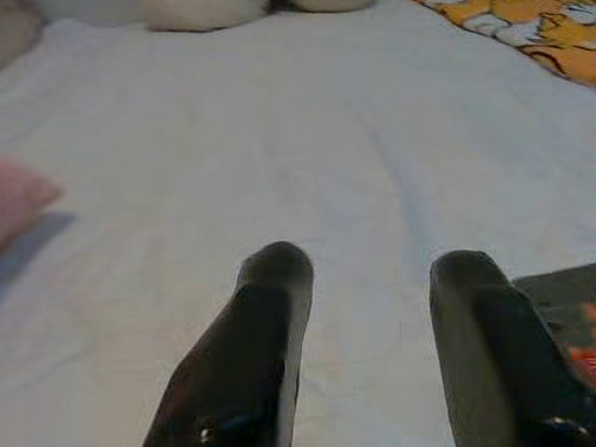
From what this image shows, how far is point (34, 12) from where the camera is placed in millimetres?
1074

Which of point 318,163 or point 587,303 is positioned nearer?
point 587,303

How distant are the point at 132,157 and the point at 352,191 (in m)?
0.232

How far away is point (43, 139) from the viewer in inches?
21.46

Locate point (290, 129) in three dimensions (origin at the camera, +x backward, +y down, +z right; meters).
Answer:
(-0.508, -0.099, -0.007)

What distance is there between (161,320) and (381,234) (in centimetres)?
15.6

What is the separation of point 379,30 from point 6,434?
78.4 centimetres

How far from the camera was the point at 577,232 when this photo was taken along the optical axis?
1.039ft

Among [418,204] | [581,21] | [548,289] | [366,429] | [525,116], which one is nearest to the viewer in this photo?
[366,429]

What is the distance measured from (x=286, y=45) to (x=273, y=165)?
420 mm

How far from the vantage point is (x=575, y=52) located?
60.5cm

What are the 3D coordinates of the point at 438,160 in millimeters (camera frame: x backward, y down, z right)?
(-423, -56, 126)

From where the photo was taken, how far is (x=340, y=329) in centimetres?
26.3

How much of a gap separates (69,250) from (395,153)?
28.2cm

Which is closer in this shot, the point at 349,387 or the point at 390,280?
the point at 349,387

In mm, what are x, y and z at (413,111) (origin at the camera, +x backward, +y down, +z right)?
(-522, -123, 127)

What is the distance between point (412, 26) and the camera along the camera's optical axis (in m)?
0.829

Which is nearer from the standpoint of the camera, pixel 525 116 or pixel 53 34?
pixel 525 116

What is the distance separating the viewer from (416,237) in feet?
1.085

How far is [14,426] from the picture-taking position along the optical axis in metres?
0.238

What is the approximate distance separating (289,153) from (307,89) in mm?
181

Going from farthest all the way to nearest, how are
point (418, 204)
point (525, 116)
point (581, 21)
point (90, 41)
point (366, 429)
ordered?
point (90, 41)
point (581, 21)
point (525, 116)
point (418, 204)
point (366, 429)

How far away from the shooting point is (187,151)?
48.5 centimetres
